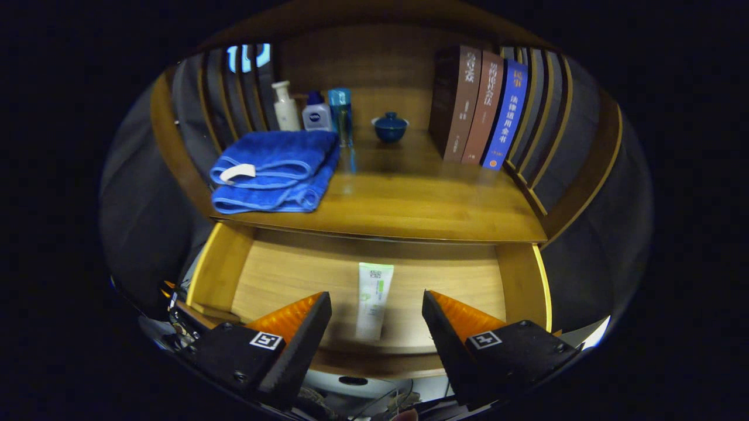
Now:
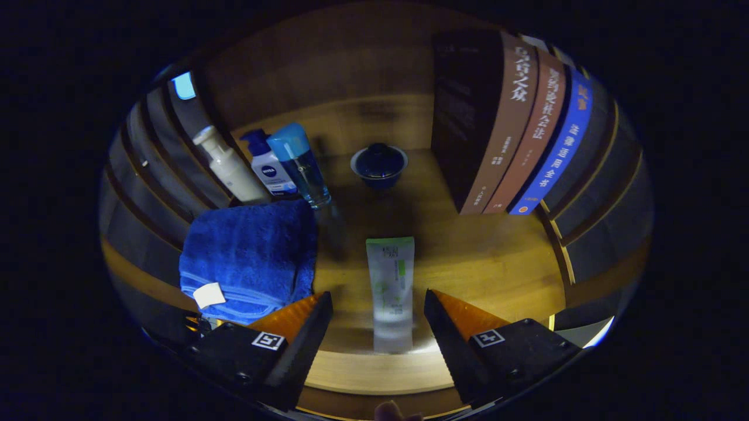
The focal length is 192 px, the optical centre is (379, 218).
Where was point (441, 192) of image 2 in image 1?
[431, 149]
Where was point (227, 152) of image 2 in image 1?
[290, 99]
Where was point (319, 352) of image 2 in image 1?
[315, 231]
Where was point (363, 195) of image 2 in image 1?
[375, 145]
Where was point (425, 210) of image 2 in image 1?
[417, 155]
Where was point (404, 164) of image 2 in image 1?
[407, 126]
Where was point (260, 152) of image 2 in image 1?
[313, 103]
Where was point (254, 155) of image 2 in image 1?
[308, 104]
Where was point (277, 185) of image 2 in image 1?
[315, 128]
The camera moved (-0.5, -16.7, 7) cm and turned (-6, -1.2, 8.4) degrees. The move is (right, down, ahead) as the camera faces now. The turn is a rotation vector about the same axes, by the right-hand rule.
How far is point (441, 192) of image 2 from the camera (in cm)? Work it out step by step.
In image 1: (431, 149)
Lens distortion: too large to triangulate
Depth ≈ 26.8 cm
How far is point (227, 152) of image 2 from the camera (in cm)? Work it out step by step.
In image 1: (290, 99)
Lens distortion: too large to triangulate
Depth ≈ 18.3 cm
